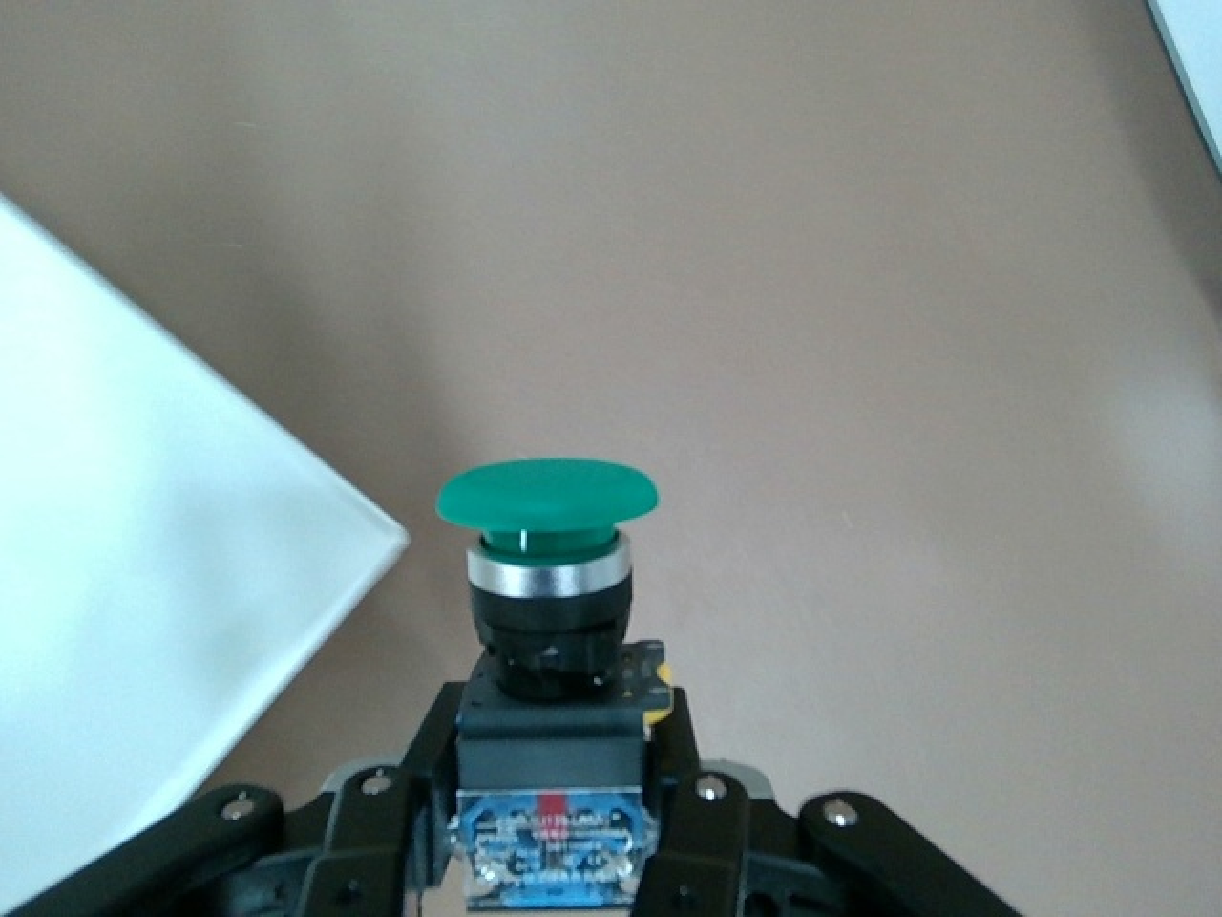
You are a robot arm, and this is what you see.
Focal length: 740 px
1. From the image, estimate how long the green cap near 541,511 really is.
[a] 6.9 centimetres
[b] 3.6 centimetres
[b]
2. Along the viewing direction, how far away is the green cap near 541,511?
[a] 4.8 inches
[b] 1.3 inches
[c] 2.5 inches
[a]
